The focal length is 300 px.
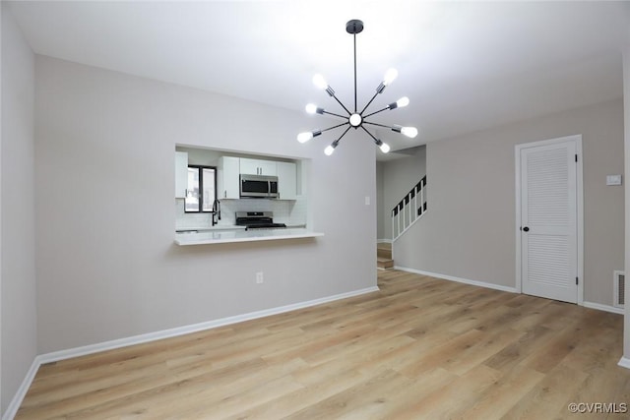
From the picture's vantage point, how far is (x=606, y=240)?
3.58 m

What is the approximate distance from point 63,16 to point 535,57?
3.51m

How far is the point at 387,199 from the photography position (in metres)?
8.42

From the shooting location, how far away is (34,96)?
2.39 m

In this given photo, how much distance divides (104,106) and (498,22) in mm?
3177

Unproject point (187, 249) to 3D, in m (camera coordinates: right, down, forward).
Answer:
(-1.28, 0.40, 3.03)

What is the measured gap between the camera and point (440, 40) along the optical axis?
2244 millimetres

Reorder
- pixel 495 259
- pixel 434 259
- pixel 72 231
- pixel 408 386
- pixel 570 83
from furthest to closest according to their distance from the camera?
pixel 434 259
pixel 495 259
pixel 570 83
pixel 72 231
pixel 408 386

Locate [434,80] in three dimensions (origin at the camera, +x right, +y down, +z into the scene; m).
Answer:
(1.16, -1.26, 2.92)

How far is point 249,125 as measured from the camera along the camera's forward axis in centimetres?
341

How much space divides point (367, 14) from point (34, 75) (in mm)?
2611

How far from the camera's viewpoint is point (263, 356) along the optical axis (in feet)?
8.19

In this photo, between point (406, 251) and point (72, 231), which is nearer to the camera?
point (72, 231)

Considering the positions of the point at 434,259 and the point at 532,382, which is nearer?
the point at 532,382

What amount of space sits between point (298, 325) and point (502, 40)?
3088 millimetres

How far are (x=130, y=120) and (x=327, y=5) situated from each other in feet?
6.69

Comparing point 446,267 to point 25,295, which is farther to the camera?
point 446,267

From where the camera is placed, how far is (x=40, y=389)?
205cm

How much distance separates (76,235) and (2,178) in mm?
906

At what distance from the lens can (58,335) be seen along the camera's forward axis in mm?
2455

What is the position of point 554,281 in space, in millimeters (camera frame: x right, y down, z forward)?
(3205, 961, 4023)

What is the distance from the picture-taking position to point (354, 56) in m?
2.30

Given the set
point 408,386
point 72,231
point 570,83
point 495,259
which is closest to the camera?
point 408,386
